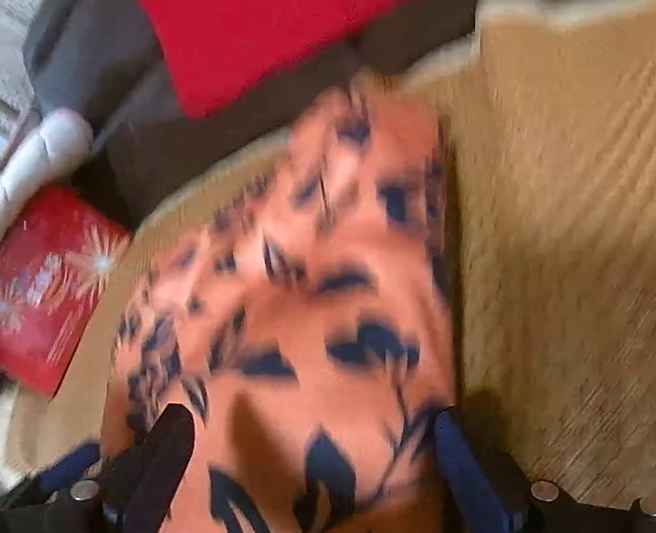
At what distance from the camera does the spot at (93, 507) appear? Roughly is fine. It's roughly 0.06 meters from the lens.
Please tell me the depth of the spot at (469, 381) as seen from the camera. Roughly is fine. The camera is 0.15 meters from the spot at (469, 381).
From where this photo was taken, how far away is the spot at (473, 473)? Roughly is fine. That's 0.09 meters.
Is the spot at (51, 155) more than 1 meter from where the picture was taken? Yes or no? no
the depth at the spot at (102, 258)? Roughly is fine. Looks like 0.59 meters.
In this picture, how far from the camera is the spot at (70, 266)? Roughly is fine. It's roughly 0.56 meters from the lens.
